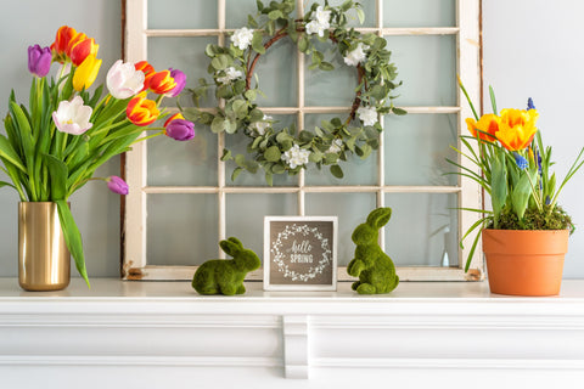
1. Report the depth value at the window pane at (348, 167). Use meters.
around 1.952 m
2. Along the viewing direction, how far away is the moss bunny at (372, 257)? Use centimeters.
around 171.5 cm
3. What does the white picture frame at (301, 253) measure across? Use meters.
around 0.160 m
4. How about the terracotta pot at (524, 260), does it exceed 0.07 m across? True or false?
true
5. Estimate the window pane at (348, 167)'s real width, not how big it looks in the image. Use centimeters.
around 15.2 cm
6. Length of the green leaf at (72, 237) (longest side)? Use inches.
around 7.5 in
